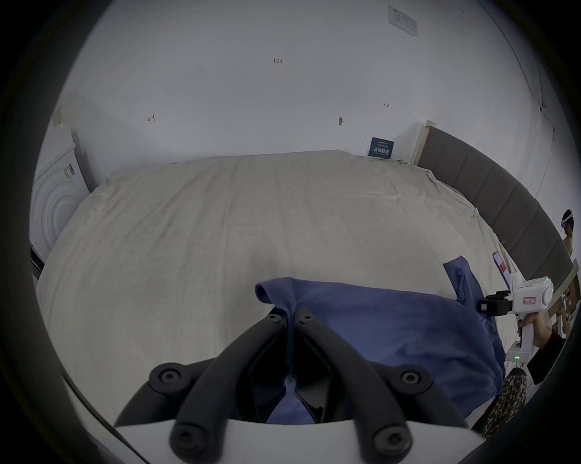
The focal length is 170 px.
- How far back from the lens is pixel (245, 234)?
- 13.8 inches.
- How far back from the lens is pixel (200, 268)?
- 11.1 inches.
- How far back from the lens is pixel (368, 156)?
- 34.2 inches.
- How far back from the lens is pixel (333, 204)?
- 17.8 inches.
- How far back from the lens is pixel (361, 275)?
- 11.7 inches.
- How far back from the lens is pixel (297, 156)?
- 28.4 inches.
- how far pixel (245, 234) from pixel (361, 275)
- 9.6 inches.
